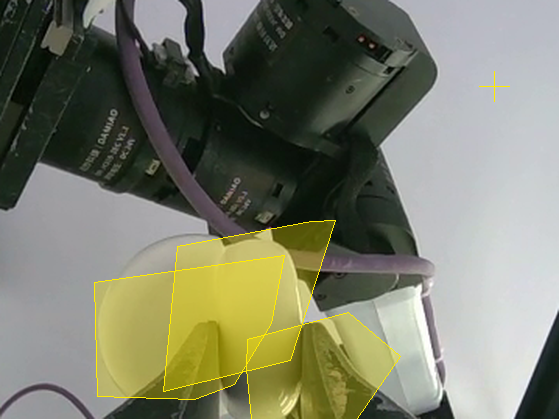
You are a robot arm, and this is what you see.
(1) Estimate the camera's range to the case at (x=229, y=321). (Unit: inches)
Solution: About 5.4 inches from the camera.
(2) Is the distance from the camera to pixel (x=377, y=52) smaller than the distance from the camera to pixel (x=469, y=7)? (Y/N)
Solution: Y
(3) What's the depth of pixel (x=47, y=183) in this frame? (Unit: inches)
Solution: The depth is 29.3 inches.
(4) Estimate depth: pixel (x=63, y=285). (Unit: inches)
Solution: Roughly 31.3 inches.
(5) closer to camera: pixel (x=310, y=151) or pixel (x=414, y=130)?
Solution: pixel (x=310, y=151)
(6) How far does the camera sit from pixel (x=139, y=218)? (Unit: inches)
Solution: That's 30.9 inches.
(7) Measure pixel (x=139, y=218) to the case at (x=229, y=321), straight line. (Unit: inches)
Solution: It comes to 26.4 inches.
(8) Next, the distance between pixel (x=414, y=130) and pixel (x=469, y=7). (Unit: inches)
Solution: approx 6.5 inches
